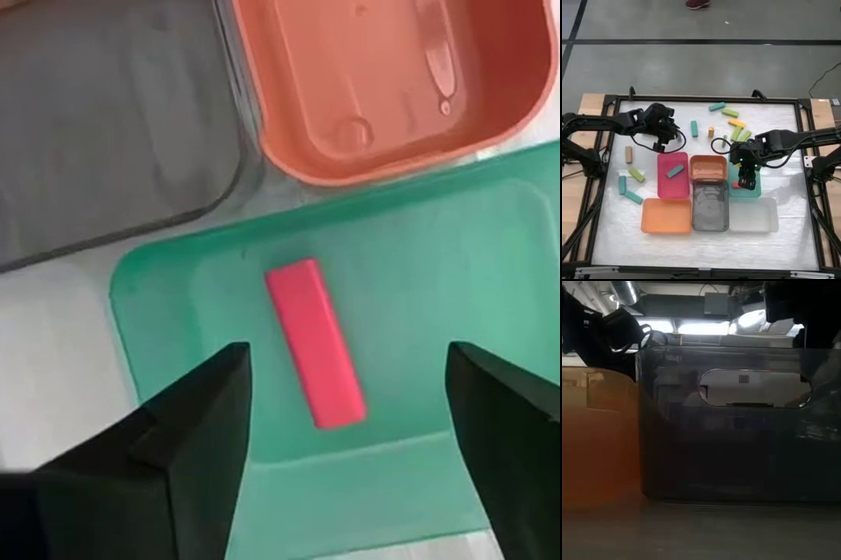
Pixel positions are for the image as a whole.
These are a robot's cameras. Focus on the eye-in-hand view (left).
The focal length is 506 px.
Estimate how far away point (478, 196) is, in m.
0.233
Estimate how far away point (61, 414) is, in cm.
26.7
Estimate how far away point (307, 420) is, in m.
0.252
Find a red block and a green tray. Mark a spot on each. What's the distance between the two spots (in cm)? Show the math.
Red block: pixel (313, 343), depth ≈ 23.1 cm
Green tray: pixel (550, 281), depth ≈ 23.4 cm
Difference across the image ≈ 11.4 cm
Depth difference = 23.4 - 23.1 = 0.3 cm
Distance = sqrt(difference across the image^2 + depth difference^2) = sqrt(11.4^2 + 0.3^2) = 11.4 cm
